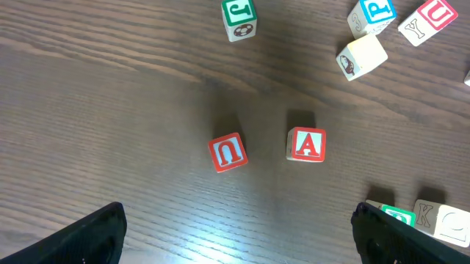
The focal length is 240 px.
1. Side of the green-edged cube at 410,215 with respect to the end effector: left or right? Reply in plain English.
Relative to my fingers, the green-edged cube at 410,215 is on my right.
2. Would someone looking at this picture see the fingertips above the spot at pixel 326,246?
Yes.
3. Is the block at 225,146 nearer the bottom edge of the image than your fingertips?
No.
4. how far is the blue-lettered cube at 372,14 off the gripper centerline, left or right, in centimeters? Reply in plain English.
Seen from the wrist camera, the blue-lettered cube at 372,14 is offset from the fingertips by 13.4cm right.
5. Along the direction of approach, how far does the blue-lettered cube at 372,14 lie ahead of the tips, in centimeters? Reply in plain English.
Depth-wise, along the approach, the blue-lettered cube at 372,14 lies in front of the fingers by 19.0cm.
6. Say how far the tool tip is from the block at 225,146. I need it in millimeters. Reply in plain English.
Right now, the block at 225,146 is 124mm from the gripper tips.
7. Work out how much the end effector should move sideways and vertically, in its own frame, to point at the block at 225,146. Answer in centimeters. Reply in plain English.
The alignment correction needed for the block at 225,146 in the gripper's frame is 0.9cm left and 3.5cm down.
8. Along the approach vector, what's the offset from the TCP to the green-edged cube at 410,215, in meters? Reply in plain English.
Looking down the gripper's axis, the fingertips are behind the green-edged cube at 410,215 by 0.084m.
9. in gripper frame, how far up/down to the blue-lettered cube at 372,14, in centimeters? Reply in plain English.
The TCP, moving up or down in the tool frame to center on the blue-lettered cube at 372,14, needs to go 7.4cm up.
